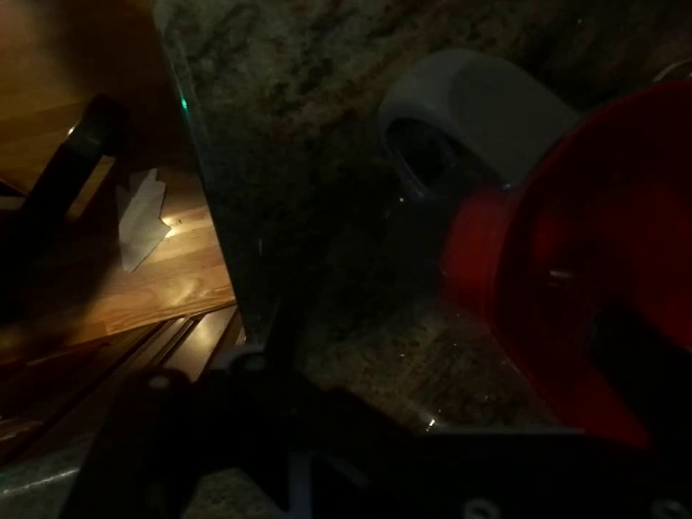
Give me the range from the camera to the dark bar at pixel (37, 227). I'd estimate 1156 mm.
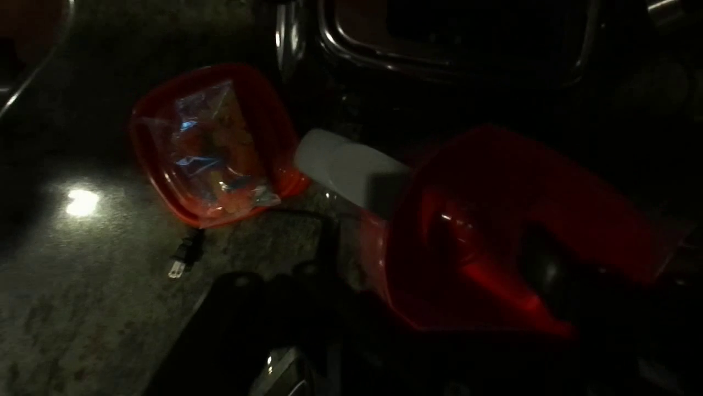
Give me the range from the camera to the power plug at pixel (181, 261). I'd estimate 417 mm.
